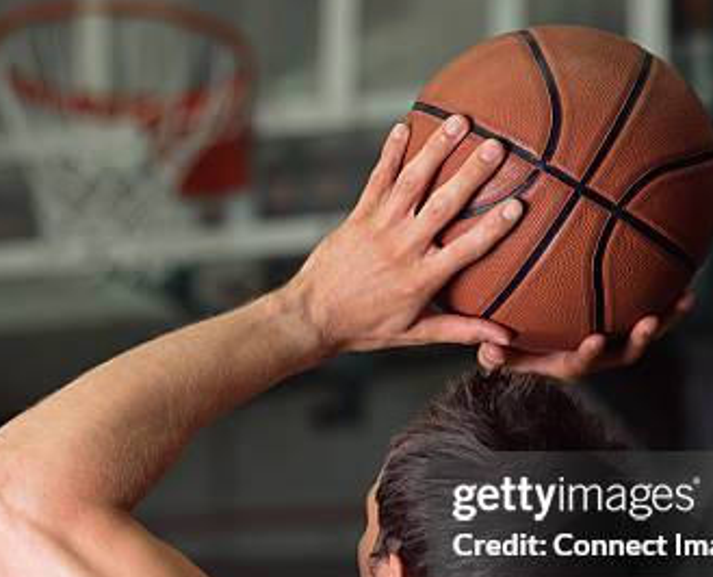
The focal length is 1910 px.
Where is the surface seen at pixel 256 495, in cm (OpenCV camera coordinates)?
(-38, 80, 736)

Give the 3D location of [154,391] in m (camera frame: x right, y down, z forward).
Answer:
(-0.14, 0.07, 1.32)

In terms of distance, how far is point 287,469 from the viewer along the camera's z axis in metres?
7.34

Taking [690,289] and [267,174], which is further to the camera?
[267,174]

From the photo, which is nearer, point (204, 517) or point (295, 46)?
point (295, 46)

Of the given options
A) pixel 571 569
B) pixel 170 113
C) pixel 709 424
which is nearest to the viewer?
pixel 571 569

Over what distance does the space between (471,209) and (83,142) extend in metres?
3.10

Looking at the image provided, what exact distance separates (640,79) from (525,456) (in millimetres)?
477

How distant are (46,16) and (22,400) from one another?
121 inches

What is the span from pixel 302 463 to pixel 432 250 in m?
5.92

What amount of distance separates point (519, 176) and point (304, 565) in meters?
5.71

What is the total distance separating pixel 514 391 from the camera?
1.43m

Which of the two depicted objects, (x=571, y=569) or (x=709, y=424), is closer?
(x=571, y=569)

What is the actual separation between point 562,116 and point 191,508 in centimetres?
586

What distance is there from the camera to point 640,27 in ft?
14.4

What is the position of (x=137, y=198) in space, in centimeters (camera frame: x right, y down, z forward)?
(-52, -21, 451)

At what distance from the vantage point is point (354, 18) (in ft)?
16.8

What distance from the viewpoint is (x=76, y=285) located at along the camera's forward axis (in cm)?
568

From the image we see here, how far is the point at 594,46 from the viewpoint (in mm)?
1780

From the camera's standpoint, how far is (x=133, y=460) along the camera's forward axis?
4.18 ft

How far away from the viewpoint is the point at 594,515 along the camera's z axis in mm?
1492

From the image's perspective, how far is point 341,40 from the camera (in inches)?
199

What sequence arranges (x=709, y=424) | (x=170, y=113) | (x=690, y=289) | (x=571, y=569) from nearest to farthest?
(x=571, y=569) → (x=690, y=289) → (x=170, y=113) → (x=709, y=424)
